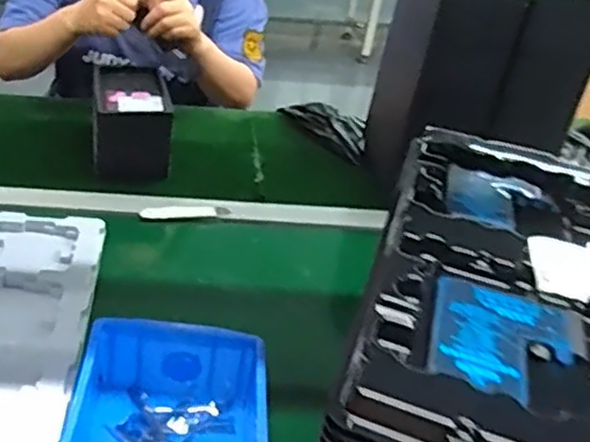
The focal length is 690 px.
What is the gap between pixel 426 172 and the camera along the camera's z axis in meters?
0.439

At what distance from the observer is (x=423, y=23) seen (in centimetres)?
81.1

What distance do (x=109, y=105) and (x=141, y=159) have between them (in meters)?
0.082

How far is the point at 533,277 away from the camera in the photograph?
0.359 m

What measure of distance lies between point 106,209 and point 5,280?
0.575 ft

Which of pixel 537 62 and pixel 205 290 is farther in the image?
pixel 537 62

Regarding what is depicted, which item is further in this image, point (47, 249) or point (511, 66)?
point (511, 66)

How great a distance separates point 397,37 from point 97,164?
0.416m

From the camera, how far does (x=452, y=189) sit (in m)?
0.431

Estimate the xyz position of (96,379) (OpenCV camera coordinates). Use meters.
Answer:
(-0.160, 0.127, 0.540)

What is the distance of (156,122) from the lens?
2.782 feet

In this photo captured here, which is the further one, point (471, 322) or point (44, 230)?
point (44, 230)

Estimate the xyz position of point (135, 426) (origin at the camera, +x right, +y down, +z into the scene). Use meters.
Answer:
(-0.122, 0.155, 0.520)

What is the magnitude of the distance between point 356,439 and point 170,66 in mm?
1024

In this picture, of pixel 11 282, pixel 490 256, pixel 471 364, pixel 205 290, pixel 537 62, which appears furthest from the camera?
pixel 537 62

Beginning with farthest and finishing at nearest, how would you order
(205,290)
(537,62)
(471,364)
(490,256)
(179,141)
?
(179,141)
(537,62)
(205,290)
(490,256)
(471,364)

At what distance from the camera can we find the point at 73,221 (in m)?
0.739

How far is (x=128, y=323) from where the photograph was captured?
0.539m

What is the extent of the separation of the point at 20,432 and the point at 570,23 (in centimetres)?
68.5

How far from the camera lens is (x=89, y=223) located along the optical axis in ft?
2.430

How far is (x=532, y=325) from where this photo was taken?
326 millimetres

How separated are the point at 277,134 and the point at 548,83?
1.222 feet

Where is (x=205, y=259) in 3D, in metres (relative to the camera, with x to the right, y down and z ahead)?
(-0.099, 0.041, 0.741)
